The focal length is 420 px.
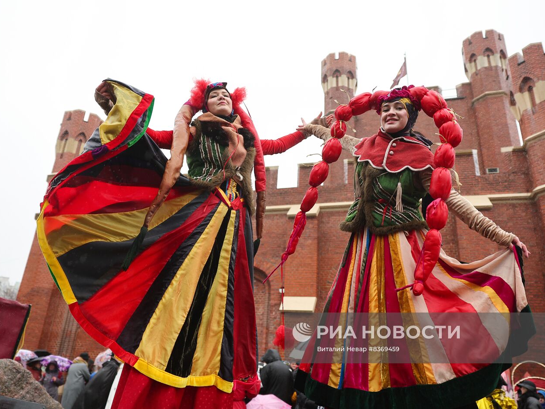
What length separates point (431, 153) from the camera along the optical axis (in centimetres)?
308

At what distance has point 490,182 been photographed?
36.1 ft

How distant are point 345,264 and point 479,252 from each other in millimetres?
8562

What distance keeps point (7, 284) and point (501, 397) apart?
5717 centimetres

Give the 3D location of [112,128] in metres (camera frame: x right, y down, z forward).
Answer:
(-1.02, -0.49, 2.72)

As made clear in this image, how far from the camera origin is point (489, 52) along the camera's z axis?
16.6 metres

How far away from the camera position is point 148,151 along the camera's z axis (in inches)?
118

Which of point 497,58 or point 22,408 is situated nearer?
point 22,408

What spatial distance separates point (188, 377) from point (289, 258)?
30.8 ft

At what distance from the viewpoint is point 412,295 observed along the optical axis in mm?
2599

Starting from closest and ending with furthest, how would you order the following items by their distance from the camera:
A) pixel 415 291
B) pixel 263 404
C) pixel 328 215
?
1. pixel 415 291
2. pixel 263 404
3. pixel 328 215

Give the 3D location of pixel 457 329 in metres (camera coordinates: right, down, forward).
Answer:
(1.09, 0.73, 2.44)

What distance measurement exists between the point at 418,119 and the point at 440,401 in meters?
16.4

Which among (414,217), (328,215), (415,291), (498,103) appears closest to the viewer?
(415,291)

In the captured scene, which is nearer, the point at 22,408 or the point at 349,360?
the point at 349,360

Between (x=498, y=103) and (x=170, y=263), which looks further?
(x=498, y=103)

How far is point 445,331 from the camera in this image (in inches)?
96.4

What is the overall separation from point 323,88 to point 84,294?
649 inches

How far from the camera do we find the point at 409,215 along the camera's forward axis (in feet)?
9.67

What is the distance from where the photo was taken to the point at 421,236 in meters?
2.91

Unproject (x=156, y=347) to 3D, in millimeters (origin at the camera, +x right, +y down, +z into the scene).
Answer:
(-686, 852, 2519)

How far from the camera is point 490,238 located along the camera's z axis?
2706mm

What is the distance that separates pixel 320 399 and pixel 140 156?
202 centimetres
